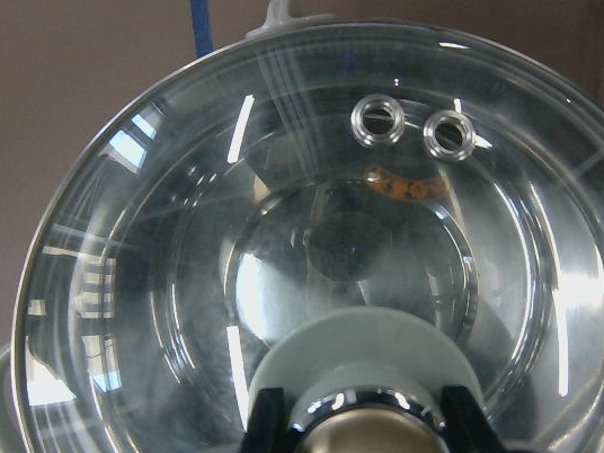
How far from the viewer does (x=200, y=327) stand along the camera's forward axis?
0.804ft

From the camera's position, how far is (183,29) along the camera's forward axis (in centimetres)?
30.2

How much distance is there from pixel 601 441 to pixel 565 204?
0.308ft

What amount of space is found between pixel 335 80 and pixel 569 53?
7.06 inches

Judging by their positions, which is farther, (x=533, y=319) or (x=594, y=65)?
(x=594, y=65)

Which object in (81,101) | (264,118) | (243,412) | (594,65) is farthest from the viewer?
(81,101)

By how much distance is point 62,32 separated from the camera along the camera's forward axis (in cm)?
30.8

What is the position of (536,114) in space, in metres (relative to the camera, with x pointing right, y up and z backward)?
(0.079, 0.038, -0.171)

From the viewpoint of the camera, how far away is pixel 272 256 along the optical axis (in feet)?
0.813

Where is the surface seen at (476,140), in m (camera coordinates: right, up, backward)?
(0.067, 0.033, -0.197)

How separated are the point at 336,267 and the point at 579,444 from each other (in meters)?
0.127

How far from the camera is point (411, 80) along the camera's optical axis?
0.181 m

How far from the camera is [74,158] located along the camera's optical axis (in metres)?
0.321

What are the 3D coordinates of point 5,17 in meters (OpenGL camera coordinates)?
(-0.173, 0.122, -0.309)

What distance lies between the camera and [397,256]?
0.253 m

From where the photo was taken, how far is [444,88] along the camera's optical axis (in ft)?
0.592

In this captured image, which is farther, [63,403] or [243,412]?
[243,412]

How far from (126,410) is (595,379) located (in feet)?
0.623

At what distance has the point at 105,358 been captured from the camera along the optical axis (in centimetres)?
21.1

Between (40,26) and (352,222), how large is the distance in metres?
0.219

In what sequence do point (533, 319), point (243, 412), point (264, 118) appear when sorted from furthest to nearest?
1. point (243, 412)
2. point (533, 319)
3. point (264, 118)

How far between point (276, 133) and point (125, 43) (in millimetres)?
153

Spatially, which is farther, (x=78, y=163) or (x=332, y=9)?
(x=332, y=9)
